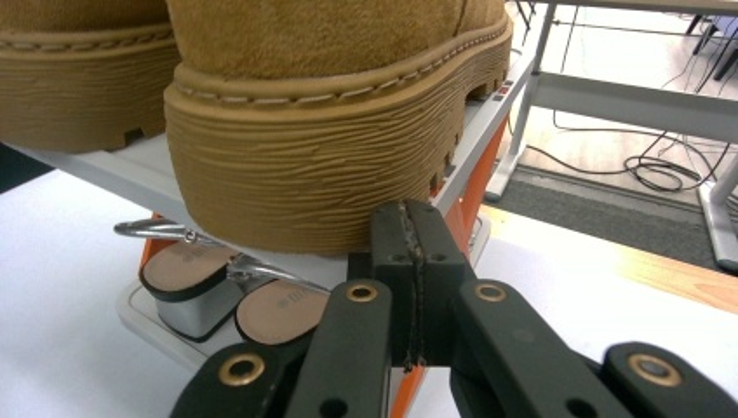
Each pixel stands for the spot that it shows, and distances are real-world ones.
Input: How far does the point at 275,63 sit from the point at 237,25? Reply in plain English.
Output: The estimated distance from the point at 275,63 to the point at 237,25 is 13 mm.
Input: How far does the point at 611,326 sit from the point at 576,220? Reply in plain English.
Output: The estimated distance from the point at 611,326 to the point at 576,220 is 1227 mm.
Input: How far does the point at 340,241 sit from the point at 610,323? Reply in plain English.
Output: The estimated distance from the point at 340,241 to the point at 610,323 is 286 mm.
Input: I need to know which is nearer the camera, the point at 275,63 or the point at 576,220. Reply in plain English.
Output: Of the point at 275,63 and the point at 576,220, the lower depth value goes to the point at 275,63.
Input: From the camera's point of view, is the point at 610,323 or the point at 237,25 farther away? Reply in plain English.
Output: Between the point at 237,25 and the point at 610,323, the greater distance from the camera belongs to the point at 610,323.
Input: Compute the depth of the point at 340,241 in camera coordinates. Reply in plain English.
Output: Looking through the camera, the point at 340,241 is about 98 mm away.
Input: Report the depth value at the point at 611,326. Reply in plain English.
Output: The distance between the lens and the point at 611,326 is 289 mm.
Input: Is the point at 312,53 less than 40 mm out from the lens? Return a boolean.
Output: False
